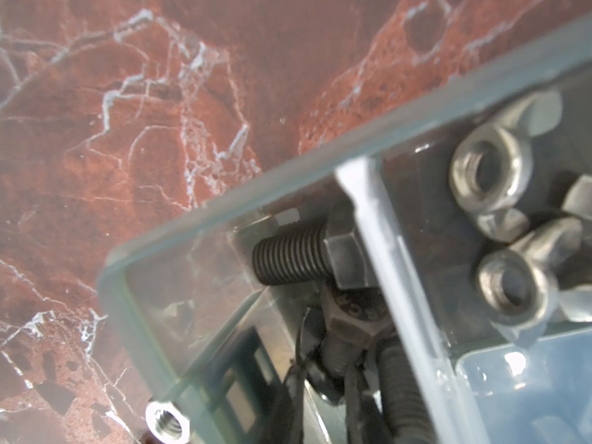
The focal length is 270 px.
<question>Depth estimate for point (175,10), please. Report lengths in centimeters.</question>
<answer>9.8 cm, roughly.</answer>
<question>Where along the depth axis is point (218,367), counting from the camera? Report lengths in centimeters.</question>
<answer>Estimated at 8.3 cm.</answer>
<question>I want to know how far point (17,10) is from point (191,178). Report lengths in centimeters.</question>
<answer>Somewhere around 9.2 cm.</answer>
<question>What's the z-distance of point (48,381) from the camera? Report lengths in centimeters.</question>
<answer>17.8 cm from the camera.</answer>
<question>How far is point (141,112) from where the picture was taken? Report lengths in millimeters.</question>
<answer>Approximately 112 mm.</answer>
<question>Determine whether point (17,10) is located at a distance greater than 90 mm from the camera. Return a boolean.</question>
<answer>True</answer>
